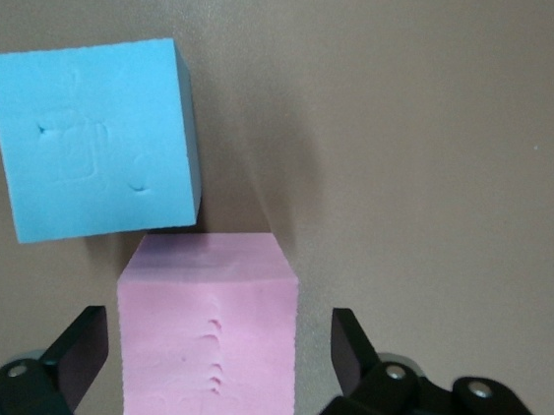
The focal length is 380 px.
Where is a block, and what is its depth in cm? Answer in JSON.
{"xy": [94, 121], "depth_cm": 12.2}
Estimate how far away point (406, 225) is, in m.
0.198
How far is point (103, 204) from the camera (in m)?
0.126
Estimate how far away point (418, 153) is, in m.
0.193
